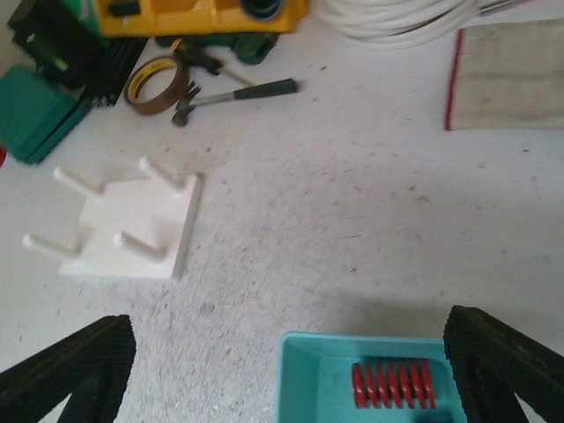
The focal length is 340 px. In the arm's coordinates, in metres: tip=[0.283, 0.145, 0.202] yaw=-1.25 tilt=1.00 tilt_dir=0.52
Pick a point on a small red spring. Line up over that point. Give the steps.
Small red spring: at (400, 383)
Where the gripper would land: (357, 368)
Gap right in the image ≈ 0.026 m
Gap up in the image ≈ -0.010 m
Image right, in the arm's axes = (cos(yaw), sin(yaw)) = (cos(-1.25), sin(-1.25)) = (0.315, -0.949)
Image up, in the arm's axes = (-sin(yaw), cos(yaw)) = (0.949, 0.315)
Move = gap right × image right + gap up × image up = 0.026 × (0.315, -0.949) + (-0.010) × (0.949, 0.315) = (-0.001, -0.028) m
Target = tip + move = (0.283, 0.145) + (-0.001, -0.028) = (0.282, 0.117) m
Distance to move = √((-0.001)² + (-0.028)²) = 0.028 m
Lined up before the move (within 0.02 m)? 0.028 ≥ 0.02, so no
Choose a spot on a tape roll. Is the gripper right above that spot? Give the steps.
Tape roll: at (169, 97)
Where the gripper would land: (357, 368)
Gap right in the image ≈ -0.219 m
Gap up in the image ≈ 0.338 m
Image right, in the arm's axes = (cos(yaw), sin(yaw)) = (cos(-1.25), sin(-1.25)) = (0.315, -0.949)
Image up, in the arm's axes = (-sin(yaw), cos(yaw)) = (0.949, 0.315)
Move = gap right × image right + gap up × image up = -0.219 × (0.315, -0.949) + 0.338 × (0.949, 0.315) = (0.252, 0.314) m
Target = tip + move = (0.283, 0.145) + (0.252, 0.314) = (0.535, 0.459) m
Distance to move = √(0.252² + 0.314²) = 0.403 m
Lined up (within 0.02 m)? 0.403 ≥ 0.02, so no
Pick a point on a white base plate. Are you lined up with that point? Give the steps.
White base plate: at (144, 209)
Where the gripper would land: (357, 368)
Gap right in the image ≈ -0.232 m
Gap up in the image ≈ 0.174 m
Image right, in the arm's axes = (cos(yaw), sin(yaw)) = (cos(-1.25), sin(-1.25)) = (0.315, -0.949)
Image up, in the arm's axes = (-sin(yaw), cos(yaw)) = (0.949, 0.315)
Move = gap right × image right + gap up × image up = -0.232 × (0.315, -0.949) + 0.174 × (0.949, 0.315) = (0.092, 0.275) m
Target = tip + move = (0.283, 0.145) + (0.092, 0.275) = (0.375, 0.420) m
Distance to move = √(0.092² + 0.275²) = 0.290 m
Lined up (within 0.02 m)? 0.290 ≥ 0.02, so no
